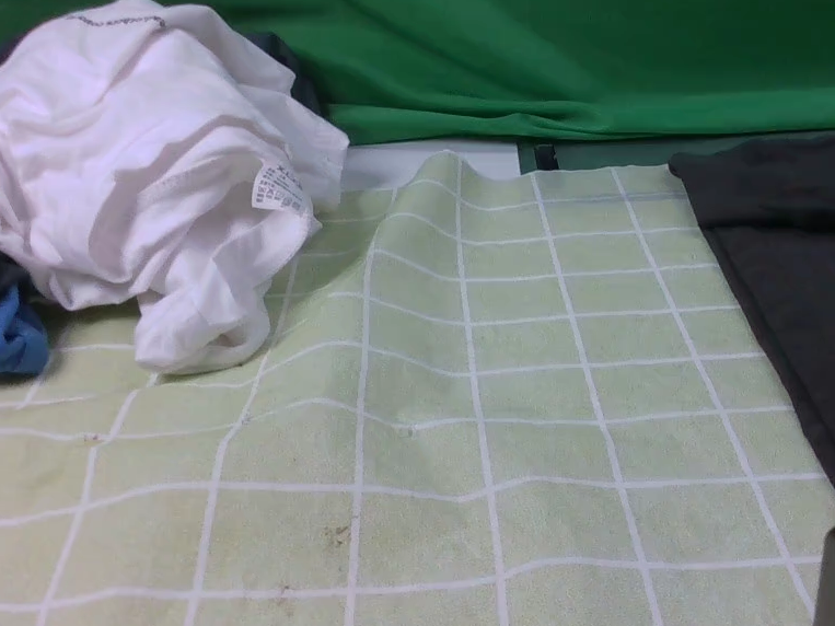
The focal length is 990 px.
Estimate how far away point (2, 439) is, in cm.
37.7
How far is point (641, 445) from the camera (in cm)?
37.1
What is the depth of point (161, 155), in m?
0.427
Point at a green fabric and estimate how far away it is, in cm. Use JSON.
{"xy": [520, 37], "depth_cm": 61.5}
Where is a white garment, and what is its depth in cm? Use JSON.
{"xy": [131, 158], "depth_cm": 42.6}
